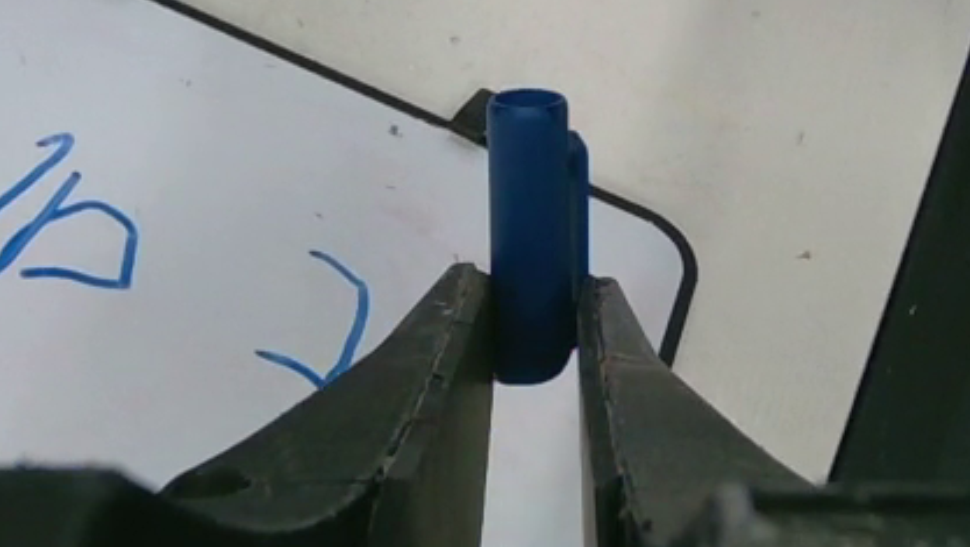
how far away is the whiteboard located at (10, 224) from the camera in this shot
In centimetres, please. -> About 30.0 centimetres
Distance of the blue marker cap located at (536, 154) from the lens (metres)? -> About 0.136 metres
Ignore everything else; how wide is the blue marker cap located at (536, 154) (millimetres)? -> About 14 millimetres
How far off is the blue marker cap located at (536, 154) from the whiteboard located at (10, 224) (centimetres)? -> About 23.2 centimetres
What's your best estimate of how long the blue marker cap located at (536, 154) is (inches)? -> About 1.6 inches
